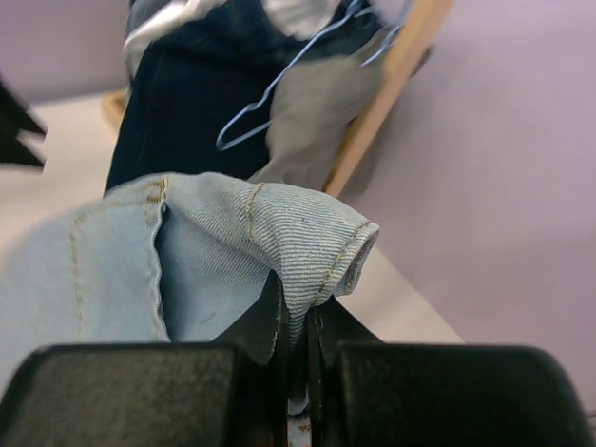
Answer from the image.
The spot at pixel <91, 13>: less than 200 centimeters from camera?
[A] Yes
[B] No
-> [A]
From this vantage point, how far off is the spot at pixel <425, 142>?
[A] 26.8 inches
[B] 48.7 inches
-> [A]
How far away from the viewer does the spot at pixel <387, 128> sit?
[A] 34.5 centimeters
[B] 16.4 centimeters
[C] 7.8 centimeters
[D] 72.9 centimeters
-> [D]
